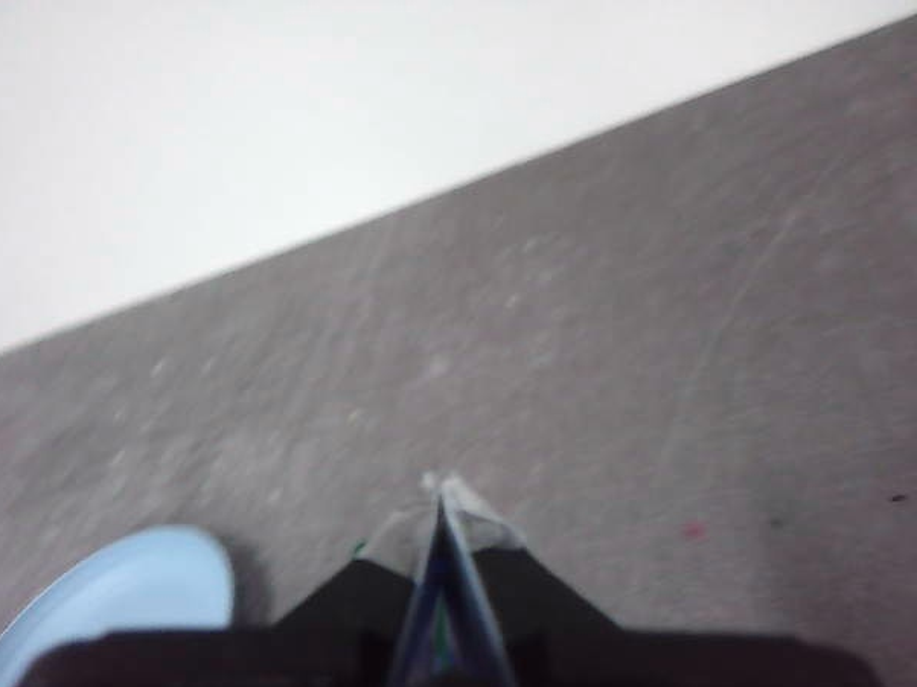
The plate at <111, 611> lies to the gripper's left.
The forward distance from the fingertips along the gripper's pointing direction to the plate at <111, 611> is 25 cm.
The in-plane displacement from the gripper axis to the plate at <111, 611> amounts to 22 cm left and 25 cm down.
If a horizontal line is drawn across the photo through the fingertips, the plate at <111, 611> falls below it.
